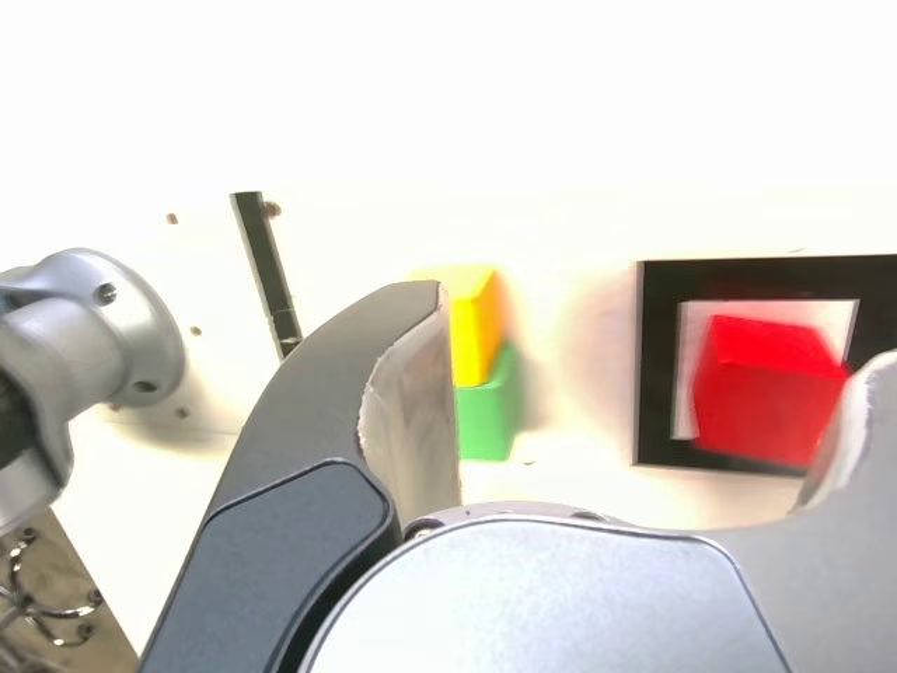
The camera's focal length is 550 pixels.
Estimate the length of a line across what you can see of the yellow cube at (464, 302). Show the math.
Physical size ≈ 4.8 cm
Edges: (450, 267), (491, 366)
Size in pixels = √((491 - 450)² + (366 - 267)²) = 107 px
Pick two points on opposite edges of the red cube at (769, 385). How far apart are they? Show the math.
Physical size ≈ 5.3 cm
Edges: (756, 458), (781, 325)
Size in pixels = √((781 - 756)² + (458 - 325)²) = 135 px
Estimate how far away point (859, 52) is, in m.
0.174
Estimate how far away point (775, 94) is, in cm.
18.5
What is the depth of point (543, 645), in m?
0.050
